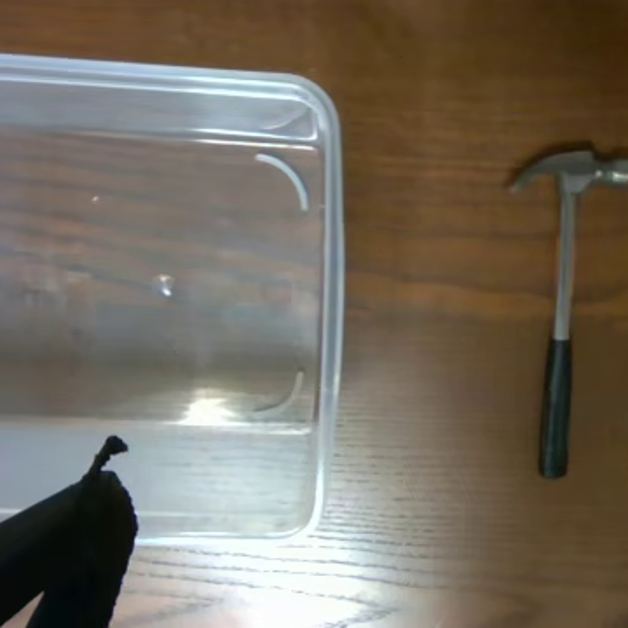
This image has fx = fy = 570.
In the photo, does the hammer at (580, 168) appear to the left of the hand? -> No
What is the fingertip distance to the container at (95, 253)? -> 28 centimeters
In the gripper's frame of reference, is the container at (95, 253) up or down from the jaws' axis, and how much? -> Down: 3 centimeters
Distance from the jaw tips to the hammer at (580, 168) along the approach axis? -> 23 centimeters
